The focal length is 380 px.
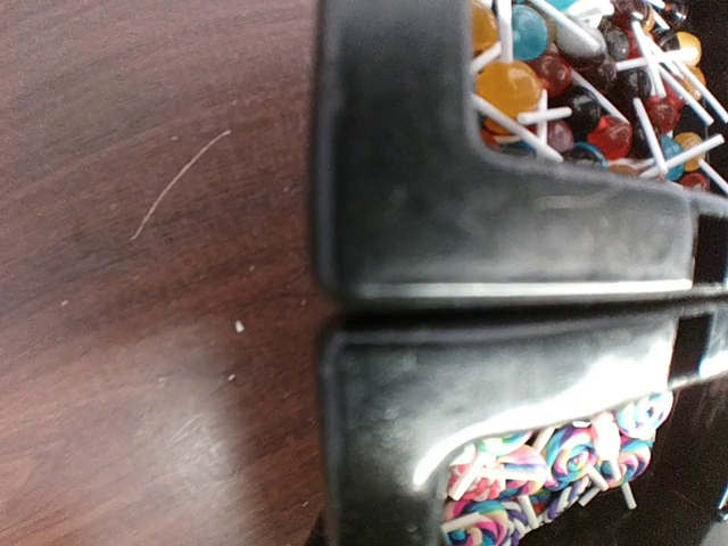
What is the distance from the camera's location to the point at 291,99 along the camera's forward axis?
0.14 meters

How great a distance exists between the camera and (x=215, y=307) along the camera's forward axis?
0.461ft

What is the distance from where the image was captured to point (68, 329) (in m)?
0.11

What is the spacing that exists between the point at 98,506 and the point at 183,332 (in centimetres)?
9.6

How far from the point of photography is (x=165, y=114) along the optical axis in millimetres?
120

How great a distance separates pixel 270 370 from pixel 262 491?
6.3cm

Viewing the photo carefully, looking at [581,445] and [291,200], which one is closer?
[581,445]

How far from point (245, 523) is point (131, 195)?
0.515 ft

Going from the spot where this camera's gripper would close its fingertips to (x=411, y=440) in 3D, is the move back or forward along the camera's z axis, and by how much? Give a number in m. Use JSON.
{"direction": "back", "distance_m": 0.053}

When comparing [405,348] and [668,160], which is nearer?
[405,348]

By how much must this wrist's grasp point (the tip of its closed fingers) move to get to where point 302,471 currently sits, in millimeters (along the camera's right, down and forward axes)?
(-35, 37, 74)

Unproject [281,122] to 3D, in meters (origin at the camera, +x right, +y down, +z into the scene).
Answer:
(-0.037, -0.066, 0.142)

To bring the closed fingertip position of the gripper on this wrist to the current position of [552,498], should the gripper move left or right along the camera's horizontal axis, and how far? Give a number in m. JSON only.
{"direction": "right", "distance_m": 0.064}

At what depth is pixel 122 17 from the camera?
4.03 inches

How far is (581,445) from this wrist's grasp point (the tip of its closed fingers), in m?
0.07

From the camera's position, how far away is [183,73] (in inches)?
4.73

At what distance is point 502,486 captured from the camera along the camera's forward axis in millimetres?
106

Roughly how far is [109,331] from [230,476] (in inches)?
3.25

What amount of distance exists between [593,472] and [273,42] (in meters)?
0.21

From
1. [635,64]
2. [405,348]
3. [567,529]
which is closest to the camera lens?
[405,348]

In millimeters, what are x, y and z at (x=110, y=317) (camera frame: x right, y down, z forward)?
(-99, 13, 120)

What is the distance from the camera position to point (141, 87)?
0.372ft

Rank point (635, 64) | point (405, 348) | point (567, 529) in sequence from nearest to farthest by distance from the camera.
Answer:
point (405, 348)
point (635, 64)
point (567, 529)

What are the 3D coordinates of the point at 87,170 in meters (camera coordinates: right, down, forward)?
(-0.105, -0.042, 0.109)

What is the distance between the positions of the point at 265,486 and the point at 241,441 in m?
0.03

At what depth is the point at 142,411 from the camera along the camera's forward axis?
0.13 m
